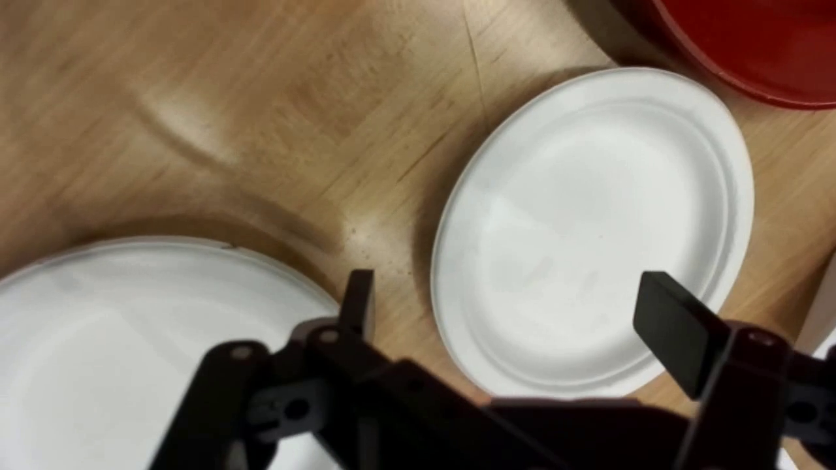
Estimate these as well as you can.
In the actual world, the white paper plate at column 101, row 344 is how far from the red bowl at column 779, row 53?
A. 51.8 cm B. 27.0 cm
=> B.
